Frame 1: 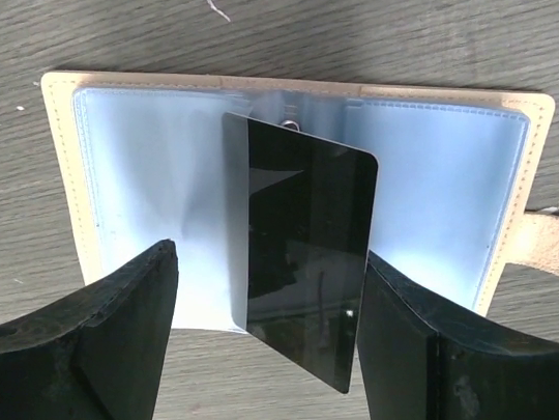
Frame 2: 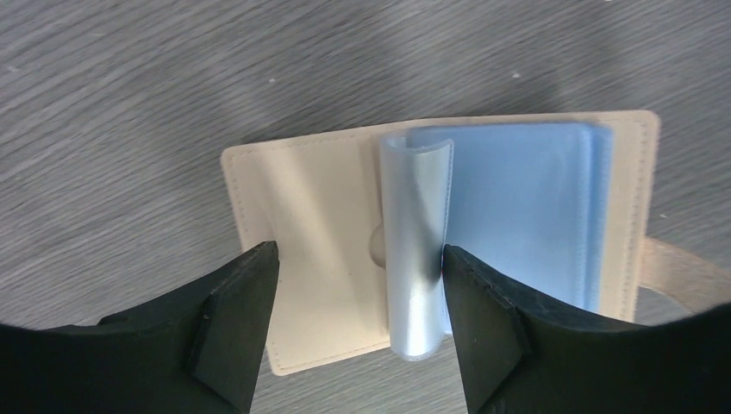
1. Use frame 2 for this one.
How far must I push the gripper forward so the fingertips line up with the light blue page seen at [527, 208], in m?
About 0.006m.
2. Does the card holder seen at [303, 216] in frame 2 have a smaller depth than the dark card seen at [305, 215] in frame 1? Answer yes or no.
No.
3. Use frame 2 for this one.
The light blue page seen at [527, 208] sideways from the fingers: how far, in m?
Right 0.063m.
